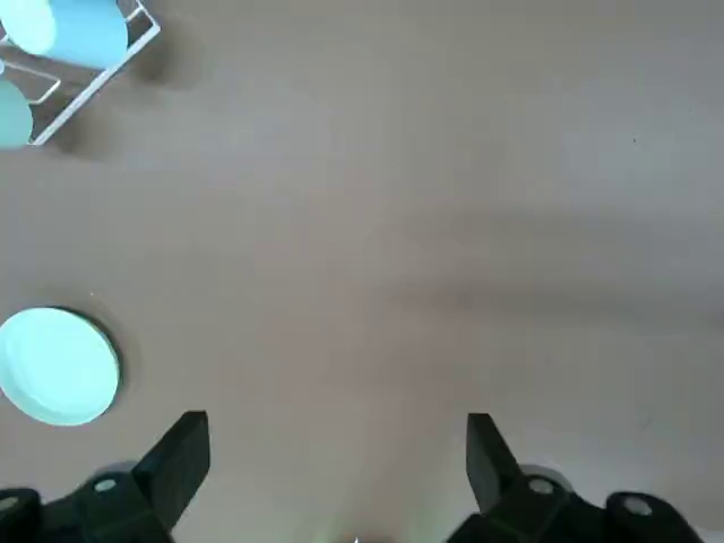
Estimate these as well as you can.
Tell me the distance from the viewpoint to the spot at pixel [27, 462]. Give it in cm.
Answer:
I'd say 70.4 cm.
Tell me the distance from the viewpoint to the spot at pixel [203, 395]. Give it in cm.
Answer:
I'd say 66.0 cm.
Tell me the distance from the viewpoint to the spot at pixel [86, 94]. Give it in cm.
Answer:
I'd say 55.1 cm.
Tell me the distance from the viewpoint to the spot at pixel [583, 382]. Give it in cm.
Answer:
I'd say 62.3 cm.
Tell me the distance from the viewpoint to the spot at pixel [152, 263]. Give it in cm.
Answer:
I'd say 61.6 cm.
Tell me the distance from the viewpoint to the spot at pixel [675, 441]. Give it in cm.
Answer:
I'd say 63.5 cm.
